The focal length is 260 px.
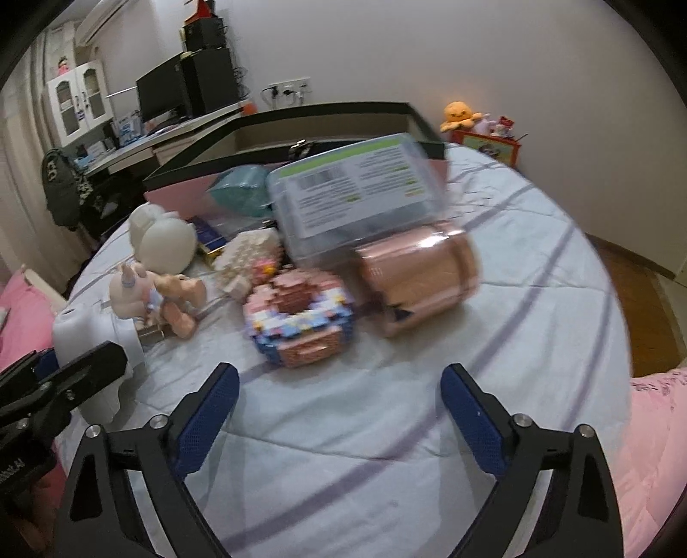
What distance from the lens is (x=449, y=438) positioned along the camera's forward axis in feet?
0.300

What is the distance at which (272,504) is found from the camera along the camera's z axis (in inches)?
3.08

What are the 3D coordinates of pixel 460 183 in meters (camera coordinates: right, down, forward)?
(0.124, -0.113, 0.232)

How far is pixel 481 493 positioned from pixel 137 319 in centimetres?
20.7

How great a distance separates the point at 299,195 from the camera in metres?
0.134

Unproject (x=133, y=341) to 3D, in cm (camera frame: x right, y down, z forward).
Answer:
(-10.3, 2.3, 10.2)

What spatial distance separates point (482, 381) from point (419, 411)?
0.034m

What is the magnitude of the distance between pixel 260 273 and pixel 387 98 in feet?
4.518

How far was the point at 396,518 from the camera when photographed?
0.072 m

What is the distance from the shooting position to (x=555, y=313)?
0.400 ft

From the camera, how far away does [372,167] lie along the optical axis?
0.437 ft

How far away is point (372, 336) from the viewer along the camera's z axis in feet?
0.426

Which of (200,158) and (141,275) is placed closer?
(141,275)

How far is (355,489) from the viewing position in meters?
0.082

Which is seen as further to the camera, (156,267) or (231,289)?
(156,267)

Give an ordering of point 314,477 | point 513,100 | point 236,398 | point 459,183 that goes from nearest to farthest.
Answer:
1. point 314,477
2. point 236,398
3. point 459,183
4. point 513,100

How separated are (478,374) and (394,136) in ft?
0.453

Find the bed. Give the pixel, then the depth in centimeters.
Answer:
(343, 429), 10.0 centimeters
